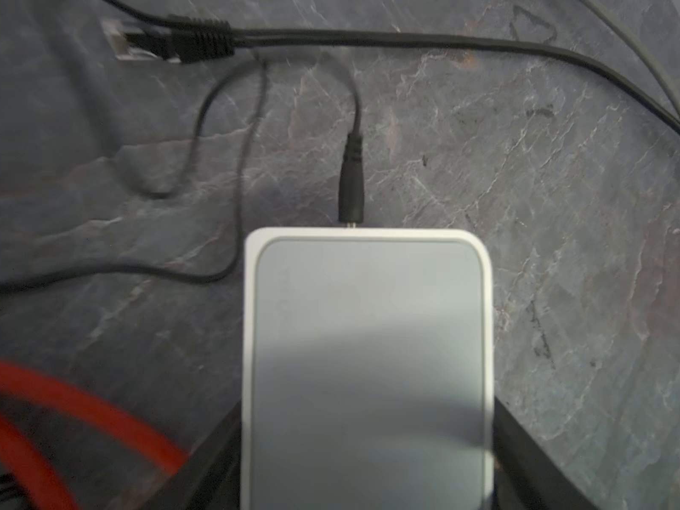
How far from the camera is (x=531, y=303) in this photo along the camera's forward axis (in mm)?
150

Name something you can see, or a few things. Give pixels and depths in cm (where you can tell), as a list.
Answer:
- white switch [366, 330]: 7.5 cm
- thin round plug [352, 185]

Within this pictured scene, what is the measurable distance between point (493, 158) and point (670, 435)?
19.2 cm

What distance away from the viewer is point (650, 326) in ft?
0.568

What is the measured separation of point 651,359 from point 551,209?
111mm

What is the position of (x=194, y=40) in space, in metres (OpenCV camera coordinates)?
(-0.057, -0.079, 0.116)

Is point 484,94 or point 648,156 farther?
point 648,156

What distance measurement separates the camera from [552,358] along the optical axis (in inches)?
5.81

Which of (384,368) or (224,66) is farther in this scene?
(224,66)

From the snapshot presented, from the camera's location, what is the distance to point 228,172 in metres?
0.120

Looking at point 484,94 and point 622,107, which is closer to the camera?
point 484,94

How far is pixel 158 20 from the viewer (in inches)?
4.68

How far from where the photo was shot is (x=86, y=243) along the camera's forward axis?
0.104m

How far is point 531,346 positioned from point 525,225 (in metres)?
0.063

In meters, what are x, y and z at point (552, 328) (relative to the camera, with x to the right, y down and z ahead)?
(0.118, 0.038, 0.151)

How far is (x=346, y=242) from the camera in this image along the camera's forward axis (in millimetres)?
76

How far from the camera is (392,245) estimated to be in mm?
75
